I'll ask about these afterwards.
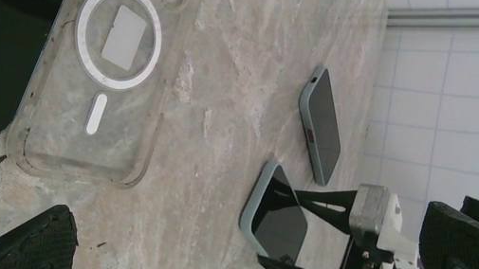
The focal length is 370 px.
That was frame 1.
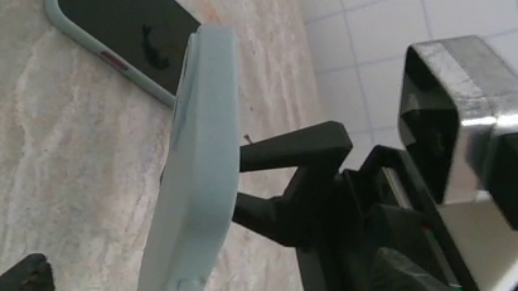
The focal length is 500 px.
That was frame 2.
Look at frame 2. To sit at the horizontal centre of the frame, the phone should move right.
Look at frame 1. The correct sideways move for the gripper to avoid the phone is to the left.
